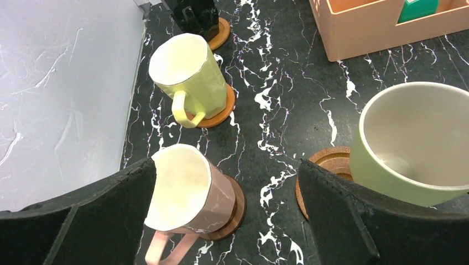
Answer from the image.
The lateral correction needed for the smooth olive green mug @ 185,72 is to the left.
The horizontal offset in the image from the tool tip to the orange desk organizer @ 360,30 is 6.9 inches right.
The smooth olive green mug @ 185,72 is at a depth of 11.5 inches.
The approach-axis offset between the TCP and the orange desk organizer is 8.9 inches.
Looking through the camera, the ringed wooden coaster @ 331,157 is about 11.7 inches away.
